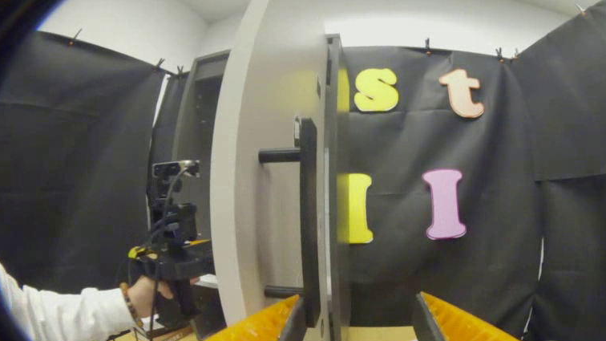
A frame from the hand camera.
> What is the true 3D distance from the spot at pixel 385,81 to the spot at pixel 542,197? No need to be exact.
Roughly 0.86 m in a straight line.
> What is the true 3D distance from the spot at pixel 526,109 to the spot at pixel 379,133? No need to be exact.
Roughly 0.67 m in a straight line.
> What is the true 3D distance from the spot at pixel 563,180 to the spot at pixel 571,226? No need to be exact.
Roughly 0.19 m in a straight line.
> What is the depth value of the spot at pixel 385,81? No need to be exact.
1.02 m from the camera.
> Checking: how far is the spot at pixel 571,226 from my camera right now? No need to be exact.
Its depth is about 0.48 m.
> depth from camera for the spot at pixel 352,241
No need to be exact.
The depth is 0.90 m.
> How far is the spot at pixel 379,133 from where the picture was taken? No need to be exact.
Its depth is about 0.98 m.
